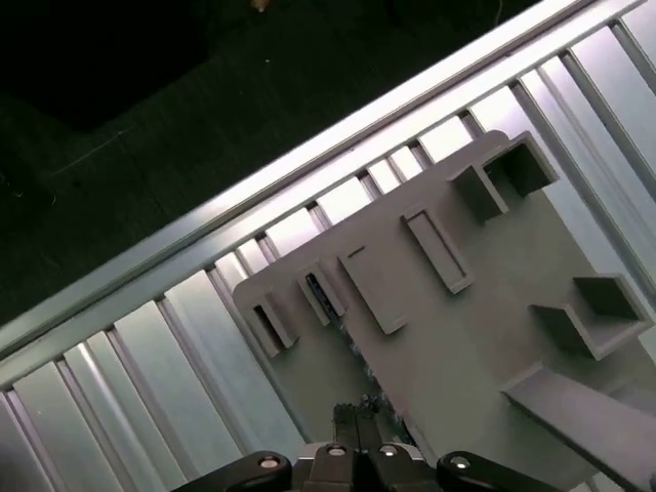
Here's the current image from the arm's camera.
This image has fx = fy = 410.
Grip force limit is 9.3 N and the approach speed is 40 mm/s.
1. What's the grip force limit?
The grip force limit is 9.3 N.
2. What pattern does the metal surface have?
It has long parallel grooves running across it.
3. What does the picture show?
A black gripper is over a grey board with raised rectangular holders, which lies on a grooved metal table beside a dark floor.
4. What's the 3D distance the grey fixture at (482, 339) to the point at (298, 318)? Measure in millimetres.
117mm.
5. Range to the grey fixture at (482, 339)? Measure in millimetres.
257mm.
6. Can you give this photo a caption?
A robot gripper reaches over a grey slotted board on a shiny metal table.
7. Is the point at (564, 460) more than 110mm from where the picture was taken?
Yes.
